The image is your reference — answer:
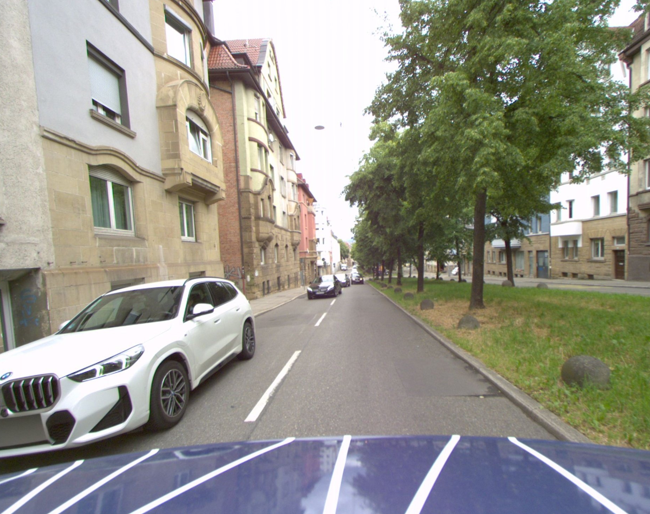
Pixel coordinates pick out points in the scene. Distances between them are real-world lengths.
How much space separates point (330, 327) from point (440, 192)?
5.54m

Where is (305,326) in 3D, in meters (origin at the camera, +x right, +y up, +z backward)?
(-0.59, -2.24, -10.22)

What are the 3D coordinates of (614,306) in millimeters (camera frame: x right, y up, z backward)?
(8074, -1384, -8289)

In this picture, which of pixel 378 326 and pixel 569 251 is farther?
pixel 569 251

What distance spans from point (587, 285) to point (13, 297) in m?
27.9

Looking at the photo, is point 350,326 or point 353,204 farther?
point 353,204

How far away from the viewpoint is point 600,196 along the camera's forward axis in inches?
913

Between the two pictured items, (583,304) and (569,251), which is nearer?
(583,304)

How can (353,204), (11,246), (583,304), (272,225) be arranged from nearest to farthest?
(11,246), (583,304), (353,204), (272,225)

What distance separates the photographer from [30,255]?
7049 mm

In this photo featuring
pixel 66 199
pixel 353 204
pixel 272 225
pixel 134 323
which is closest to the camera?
pixel 134 323

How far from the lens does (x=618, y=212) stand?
21221 mm

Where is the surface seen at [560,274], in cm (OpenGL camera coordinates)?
(2126, -158, -2722)

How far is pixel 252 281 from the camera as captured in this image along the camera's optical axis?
2113 cm

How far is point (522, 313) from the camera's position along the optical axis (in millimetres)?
8165

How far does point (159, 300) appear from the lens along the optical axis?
4584 millimetres

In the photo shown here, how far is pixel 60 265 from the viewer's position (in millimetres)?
7710

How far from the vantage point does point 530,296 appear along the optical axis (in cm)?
1163

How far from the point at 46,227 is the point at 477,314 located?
10.6m

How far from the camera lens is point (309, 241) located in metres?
46.8

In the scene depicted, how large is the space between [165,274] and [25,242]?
182 inches

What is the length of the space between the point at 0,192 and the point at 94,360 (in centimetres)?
554

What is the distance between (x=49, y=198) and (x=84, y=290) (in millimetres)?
2162
